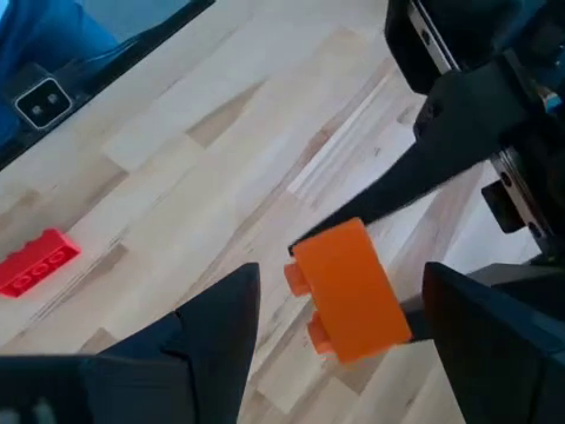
The gap from the gripper tips to the red block is around 32 centimetres.
